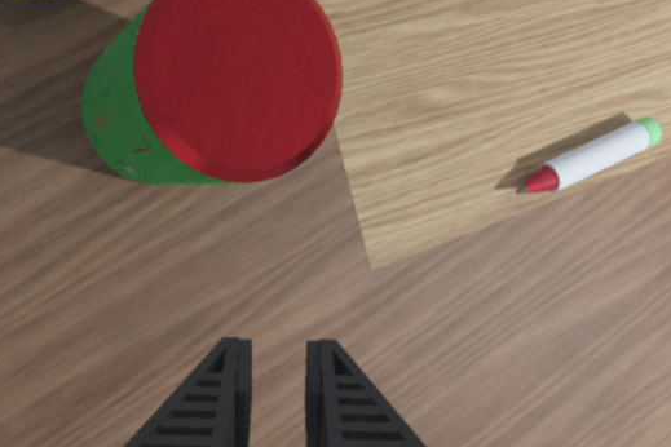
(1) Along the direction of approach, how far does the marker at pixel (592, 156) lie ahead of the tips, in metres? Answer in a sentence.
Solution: To be level with the marker at pixel (592, 156), the gripper must still advance 0.279 metres.
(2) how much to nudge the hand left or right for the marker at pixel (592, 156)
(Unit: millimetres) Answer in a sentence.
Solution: Seen from the wrist camera, the marker at pixel (592, 156) is offset from the fingertips by 167 millimetres to the right.
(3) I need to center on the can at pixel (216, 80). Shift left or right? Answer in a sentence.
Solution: The can at pixel (216, 80) lies to the gripper's left.
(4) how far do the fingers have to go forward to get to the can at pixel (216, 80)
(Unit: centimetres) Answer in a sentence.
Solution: Counting only the direction the gripper points, the can at pixel (216, 80) is ahead of the jaw tips by 10.6 centimetres.
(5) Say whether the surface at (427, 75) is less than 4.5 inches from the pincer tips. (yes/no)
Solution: no
